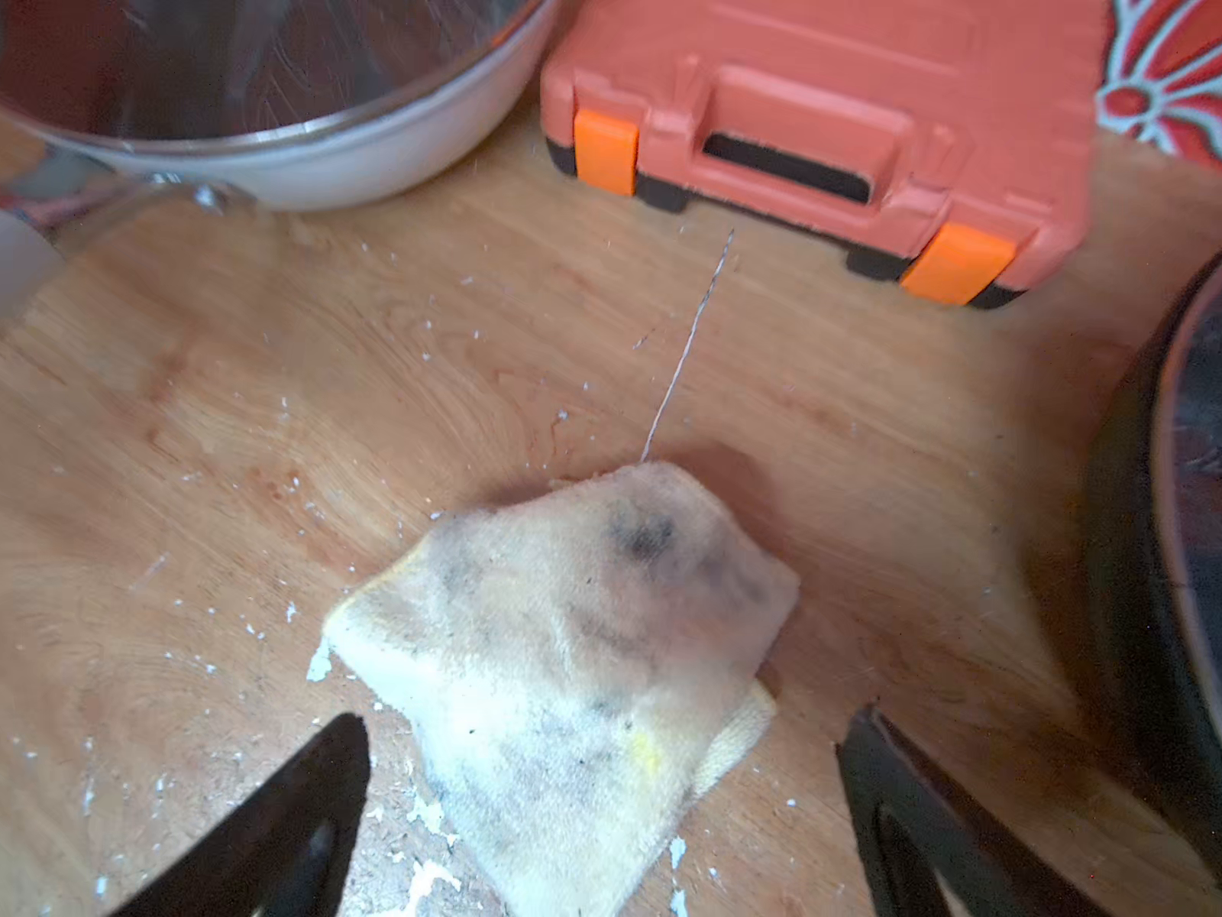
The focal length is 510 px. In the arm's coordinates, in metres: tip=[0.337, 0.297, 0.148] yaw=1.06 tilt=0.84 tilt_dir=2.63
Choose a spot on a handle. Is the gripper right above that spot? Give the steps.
Handle: at (10, 265)
Spot straight below the gripper: (611, 700)
Gap right in the image ≈ -0.218 m
Gap up in the image ≈ 0.135 m
Image right, in the arm's axes = (cos(yaw), sin(yaw)) = (cos(1.06), sin(1.06)) = (0.489, 0.872)
Image up, in the arm's axes = (-sin(yaw), cos(yaw)) = (-0.872, 0.489)
Move = gap right · image right + gap up · image up = -0.218 · (0.489, 0.872) + 0.135 · (-0.872, 0.489) = (-0.224, -0.124) m
Goal = tip + move = (0.337, 0.297) + (-0.224, -0.124) = (0.113, 0.173) m
Distance to move = √((-0.224)² + (-0.124)²) = 0.256 m
Lined up (within 0.02 m)? 0.256 ≥ 0.02, so no
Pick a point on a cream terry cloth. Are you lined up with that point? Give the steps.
Cream terry cloth: at (565, 635)
Spot straight below the gripper: (611, 700)
Gap right in the image ≈ -0.018 m
Gap up in the image ≈ 0.021 m
Image right, in the arm's axes = (cos(yaw), sin(yaw)) = (cos(1.06), sin(1.06)) = (0.489, 0.872)
Image up, in the arm's axes = (-sin(yaw), cos(yaw)) = (-0.872, 0.489)
Move = gap right · image right + gap up · image up = -0.018 · (0.489, 0.872) + 0.021 · (-0.872, 0.489) = (-0.027, -0.005) m
Goal = tip + move = (0.337, 0.297) + (-0.027, -0.005) = (0.310, 0.292) m
Distance to move = √((-0.027)² + (-0.005)²) = 0.027 m
Lined up (within 0.02 m)? 0.027 ≥ 0.02, so no
